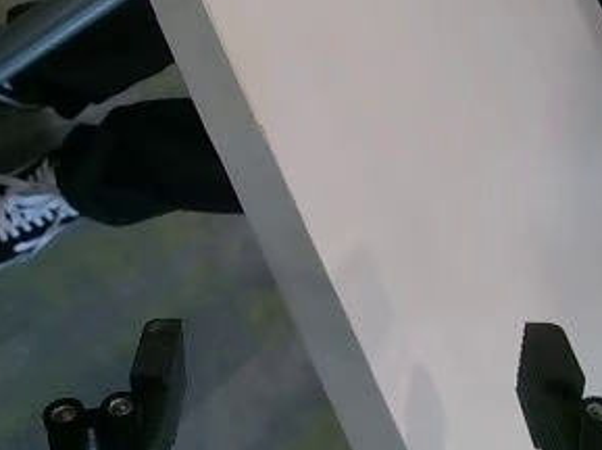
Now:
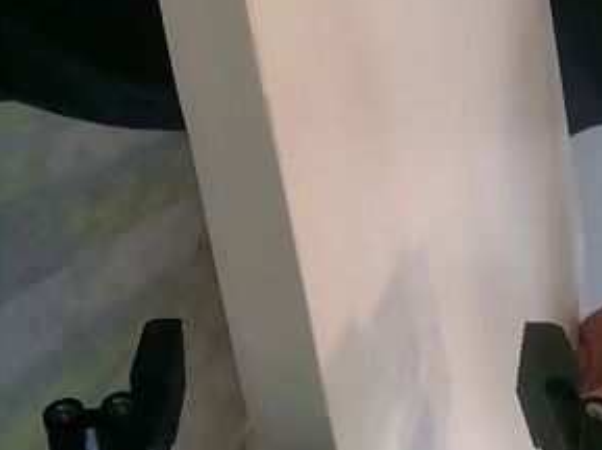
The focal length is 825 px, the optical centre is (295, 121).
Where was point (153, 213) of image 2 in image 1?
hidden
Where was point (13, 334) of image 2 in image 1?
[223, 424]
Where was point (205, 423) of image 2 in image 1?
out of view
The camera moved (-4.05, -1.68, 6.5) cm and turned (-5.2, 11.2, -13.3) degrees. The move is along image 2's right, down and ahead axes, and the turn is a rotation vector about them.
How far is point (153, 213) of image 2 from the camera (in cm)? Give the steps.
Same point in image 1: hidden, so can't triangulate
Depth ≈ 144.0 cm
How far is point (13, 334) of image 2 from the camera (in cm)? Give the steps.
Same point in image 1: (223, 424)
Lens distortion: small
Without the rotation = (223, 424) rotated by (5.2, -11.2, 13.3) degrees = (0, 310)
Shift in y = 310 - 334 = -24 px
Pixels from centre = 310 - 121 = 189 px
Depth = (focal length × move down - pixels from centre × move ahead) / shift = (825 × (-1.68) - 189 × 6.5) / (-24) = (-1386 - 1228.5) / (-24) = -2614.5 / (-24) = 108.9 cm
